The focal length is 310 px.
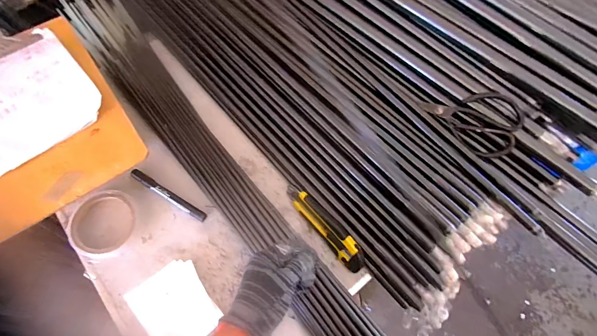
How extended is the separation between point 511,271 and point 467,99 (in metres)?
1.122

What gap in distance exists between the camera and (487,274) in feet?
4.261

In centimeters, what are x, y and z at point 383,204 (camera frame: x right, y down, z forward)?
(13.1, 5.7, 48.5)

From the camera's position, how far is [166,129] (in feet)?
1.659

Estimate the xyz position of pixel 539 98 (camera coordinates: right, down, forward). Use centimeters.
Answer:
(39.7, -11.5, 51.7)

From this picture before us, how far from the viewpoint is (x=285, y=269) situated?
35.9 centimetres

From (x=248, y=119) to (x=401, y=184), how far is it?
28.2cm

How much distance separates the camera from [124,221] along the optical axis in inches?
18.35

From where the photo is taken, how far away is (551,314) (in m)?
1.208

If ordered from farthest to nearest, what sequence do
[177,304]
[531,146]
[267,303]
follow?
1. [531,146]
2. [177,304]
3. [267,303]

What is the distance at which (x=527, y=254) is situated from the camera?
4.257ft

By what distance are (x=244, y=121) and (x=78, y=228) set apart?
29.7 centimetres

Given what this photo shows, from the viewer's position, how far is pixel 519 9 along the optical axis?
0.560 meters

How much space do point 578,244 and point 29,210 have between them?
76.1 centimetres

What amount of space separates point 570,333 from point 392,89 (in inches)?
50.42

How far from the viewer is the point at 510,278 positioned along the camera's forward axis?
1276 mm

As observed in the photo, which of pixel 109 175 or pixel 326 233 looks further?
pixel 326 233

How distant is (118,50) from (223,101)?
0.218 meters

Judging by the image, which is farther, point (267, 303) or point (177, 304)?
point (177, 304)

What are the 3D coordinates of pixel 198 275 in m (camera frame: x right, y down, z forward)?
(-0.142, 0.153, 0.446)

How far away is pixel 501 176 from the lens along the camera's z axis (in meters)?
0.503

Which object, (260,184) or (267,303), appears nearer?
(267,303)

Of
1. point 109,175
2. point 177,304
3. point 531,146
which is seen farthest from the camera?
point 531,146
